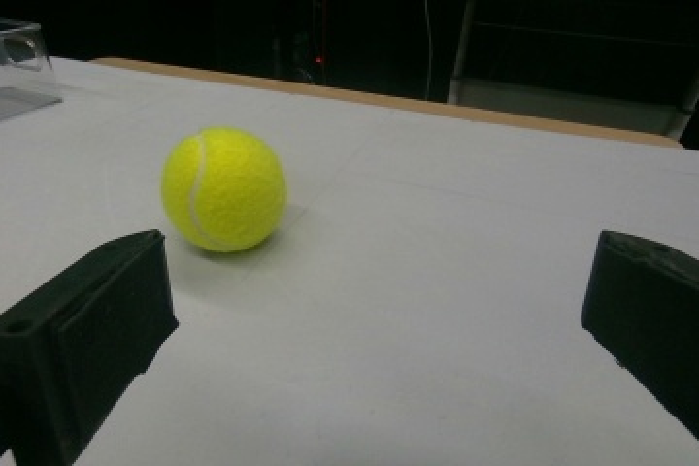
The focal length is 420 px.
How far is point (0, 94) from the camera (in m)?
0.386
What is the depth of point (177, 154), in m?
0.207
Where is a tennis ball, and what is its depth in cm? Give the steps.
Pixel: (222, 175)
Edges: (162, 189), (286, 189)
Size in the image = 286 - 162 = 124 px
Actual size: about 6.1 cm
Depth = focal length * actual size / size in the image = 420 * 6.1 / 124 = 20.7 cm
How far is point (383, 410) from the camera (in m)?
0.163
